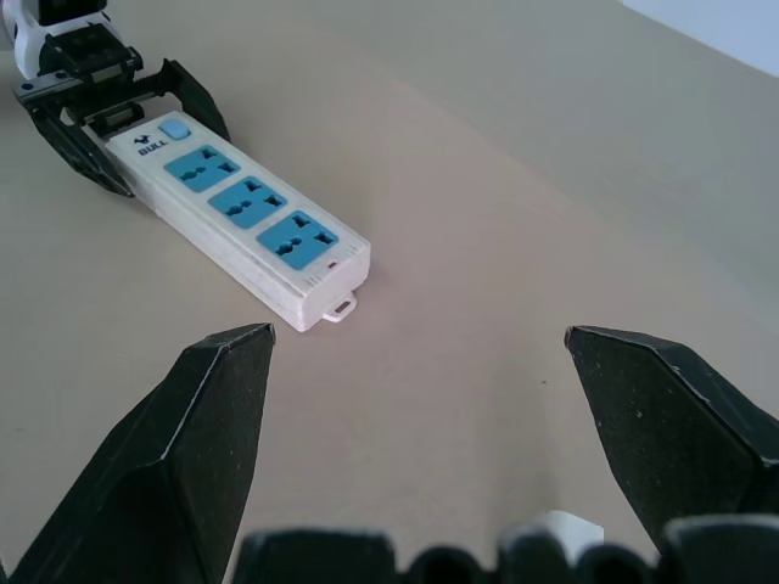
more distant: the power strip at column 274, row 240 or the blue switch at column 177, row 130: The blue switch
